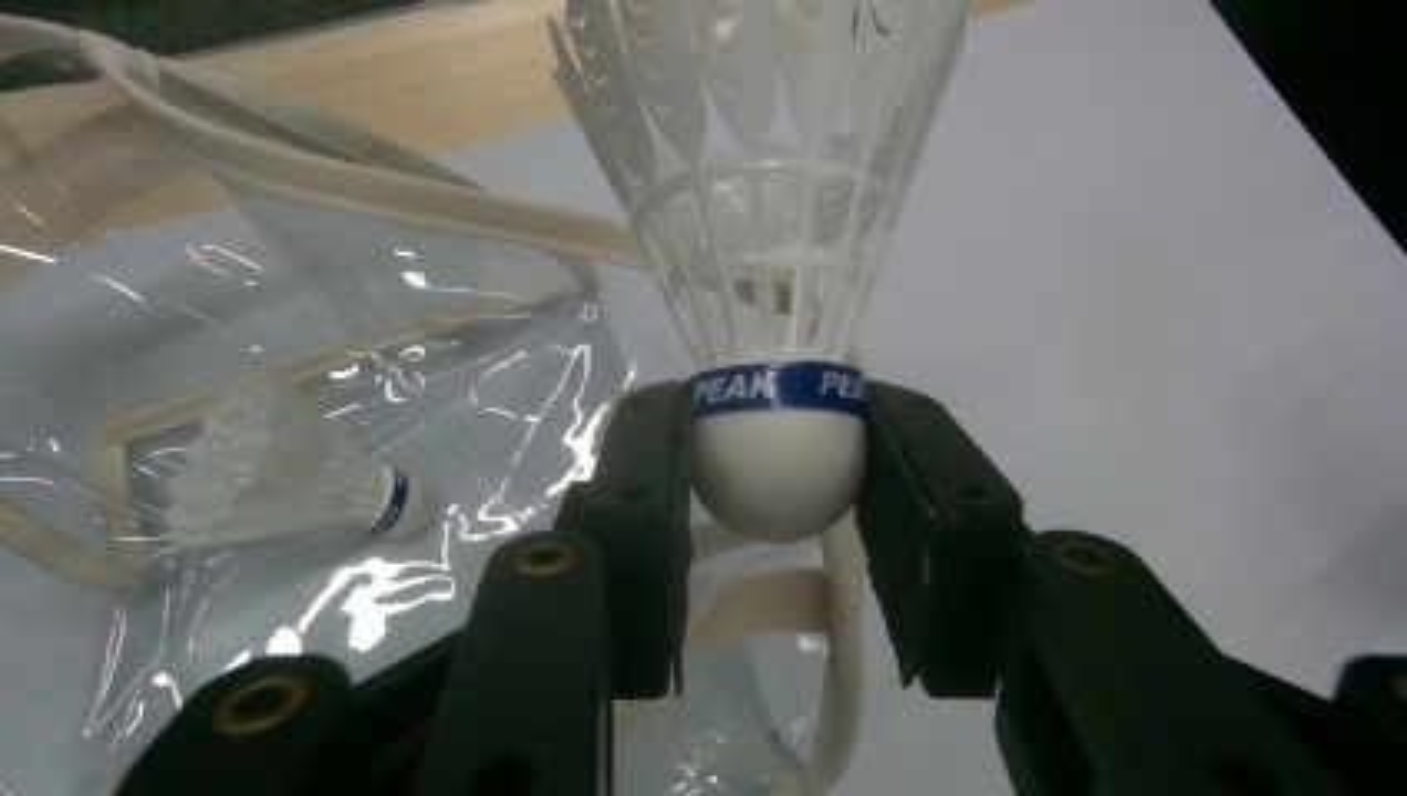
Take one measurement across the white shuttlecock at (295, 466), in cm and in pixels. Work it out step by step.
True size ≈ 5.1 cm
Opposite edges: (292, 384), (299, 533)
Size in pixels = √((299 - 292)² + (533 - 384)²) = 149 px
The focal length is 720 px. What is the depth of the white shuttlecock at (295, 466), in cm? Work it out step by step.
Depth = focal length · true size / size in pixels = 720 · 5.1 / 149 = 24.6 cm
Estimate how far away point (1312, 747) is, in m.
0.06
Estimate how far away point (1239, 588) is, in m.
0.37
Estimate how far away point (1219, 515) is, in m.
0.38
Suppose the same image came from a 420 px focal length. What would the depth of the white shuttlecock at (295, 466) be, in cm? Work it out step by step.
Depth = focal length · true size / size in pixels = 420 · 5.1 / 149 = 14.4 cm
